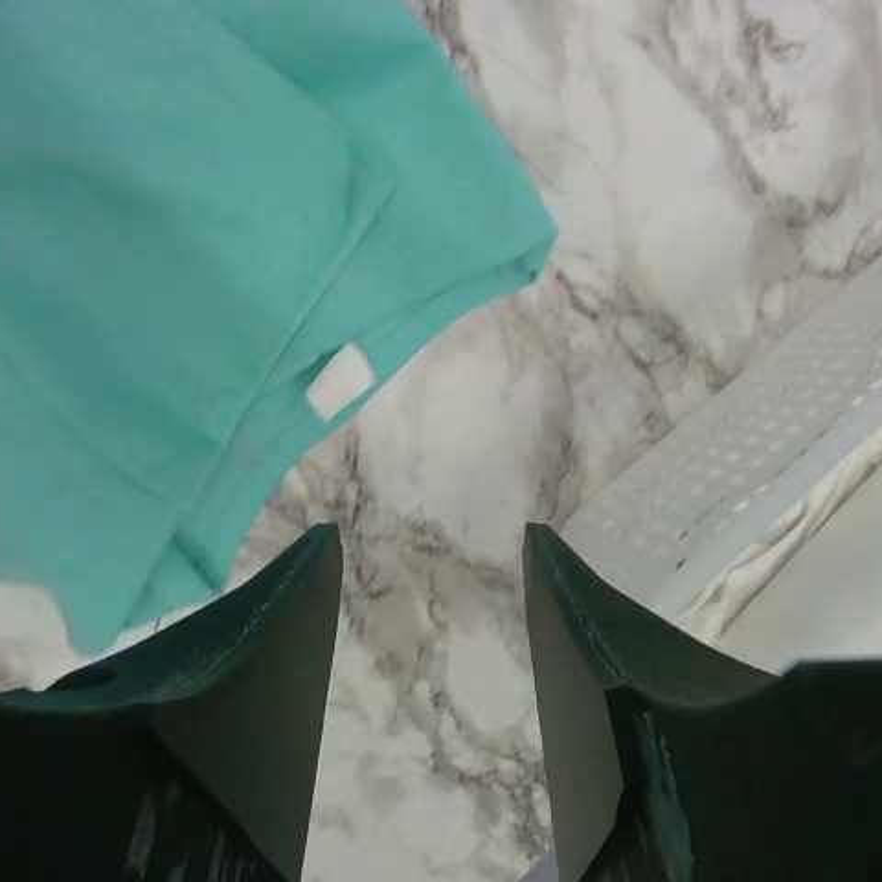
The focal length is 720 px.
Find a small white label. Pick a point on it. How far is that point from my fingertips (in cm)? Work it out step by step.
Where the fingertips would meet: at (431, 540), depth ≈ 14.9 cm
Small white label: at (348, 375), depth ≈ 27.2 cm
Ahead = object depth − fingertip depth = 27.2 − 14.9 = 12.3 cm
Right of the fingertips ≈ -3.6 cm
Down from the fingertips ≈ -4.6 cm
Distance = √(ahead² + right² + down²) = √(12.3² + (-3.6)² + (-4.6)²) = 13.6 cm
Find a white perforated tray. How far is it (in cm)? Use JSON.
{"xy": [662, 531], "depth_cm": 27.2}
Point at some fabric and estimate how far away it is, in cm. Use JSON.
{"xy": [144, 210], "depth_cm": 22.3}
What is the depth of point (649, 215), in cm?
30.7
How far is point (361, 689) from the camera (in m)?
0.328
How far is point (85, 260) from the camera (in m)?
0.221
